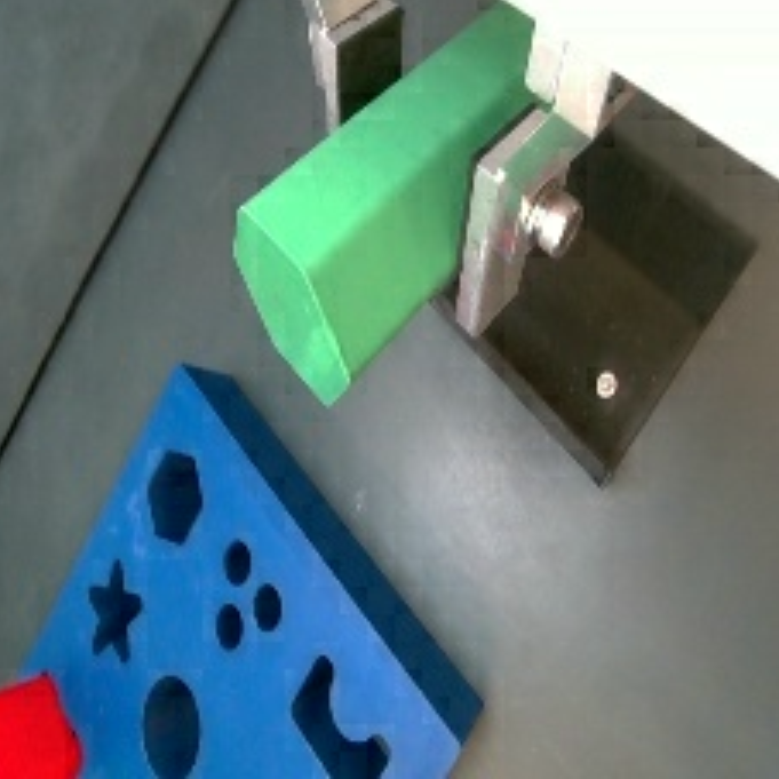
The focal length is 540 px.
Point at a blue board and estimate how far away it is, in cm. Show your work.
Pixel: (217, 619)
Opposite edges: (85, 748), (354, 540)
Size in pixels = sqrt((354 - 85)^2 + (748 - 540)^2) = 340 px
True size: about 19.1 cm
Depth = focal length * true size / size in pixels = 540 * 19.1 / 340 = 30.3 cm
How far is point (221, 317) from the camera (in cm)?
38.6
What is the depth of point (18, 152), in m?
0.399
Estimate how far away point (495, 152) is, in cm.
11.8
